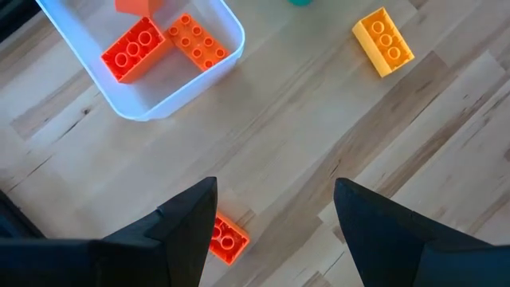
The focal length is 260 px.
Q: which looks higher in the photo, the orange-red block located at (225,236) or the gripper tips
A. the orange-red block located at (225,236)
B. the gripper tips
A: B. the gripper tips
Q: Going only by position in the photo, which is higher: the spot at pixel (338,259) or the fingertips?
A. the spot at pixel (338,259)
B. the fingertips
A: B. the fingertips
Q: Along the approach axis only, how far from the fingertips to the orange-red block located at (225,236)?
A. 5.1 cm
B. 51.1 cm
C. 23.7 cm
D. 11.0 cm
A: D. 11.0 cm
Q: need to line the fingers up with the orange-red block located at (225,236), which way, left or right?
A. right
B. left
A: B. left
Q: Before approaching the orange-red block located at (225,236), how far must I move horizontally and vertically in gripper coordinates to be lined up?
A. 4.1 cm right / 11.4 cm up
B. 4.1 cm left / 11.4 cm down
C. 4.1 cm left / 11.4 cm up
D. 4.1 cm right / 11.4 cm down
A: B. 4.1 cm left / 11.4 cm down
